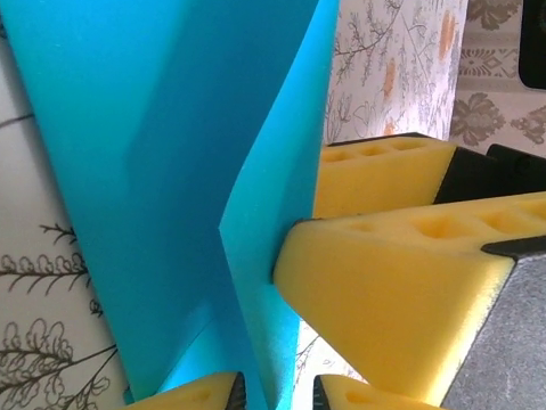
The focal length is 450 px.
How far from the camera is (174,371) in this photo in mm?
94

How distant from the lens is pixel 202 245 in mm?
90

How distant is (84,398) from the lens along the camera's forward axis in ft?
0.260

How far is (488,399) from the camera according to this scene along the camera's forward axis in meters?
0.080

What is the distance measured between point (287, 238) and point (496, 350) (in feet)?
0.141

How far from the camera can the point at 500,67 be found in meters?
0.543

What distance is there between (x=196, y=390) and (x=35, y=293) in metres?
0.032

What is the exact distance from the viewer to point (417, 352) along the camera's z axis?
7.5cm

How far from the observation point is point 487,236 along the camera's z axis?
0.078 meters

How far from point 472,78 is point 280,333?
0.554 metres

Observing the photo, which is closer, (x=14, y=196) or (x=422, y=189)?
(x=14, y=196)

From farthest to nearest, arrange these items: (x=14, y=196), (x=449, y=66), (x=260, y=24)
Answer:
(x=449, y=66) > (x=260, y=24) > (x=14, y=196)

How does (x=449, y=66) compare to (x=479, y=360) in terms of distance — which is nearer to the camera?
(x=479, y=360)

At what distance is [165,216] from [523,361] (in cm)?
7.1

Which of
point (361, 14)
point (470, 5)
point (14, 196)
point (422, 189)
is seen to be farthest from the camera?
point (470, 5)

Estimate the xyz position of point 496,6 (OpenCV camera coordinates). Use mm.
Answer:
(259, -230, 523)

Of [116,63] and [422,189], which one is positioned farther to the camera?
[422,189]

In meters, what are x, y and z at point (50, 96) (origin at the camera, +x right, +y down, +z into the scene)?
(-0.031, -0.015, 0.062)

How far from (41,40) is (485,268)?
0.072m

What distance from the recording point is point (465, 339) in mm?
73

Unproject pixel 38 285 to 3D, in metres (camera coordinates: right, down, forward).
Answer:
(-0.036, 0.012, 0.068)

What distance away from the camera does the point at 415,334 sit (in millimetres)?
75

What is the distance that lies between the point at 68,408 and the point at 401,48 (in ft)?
0.788
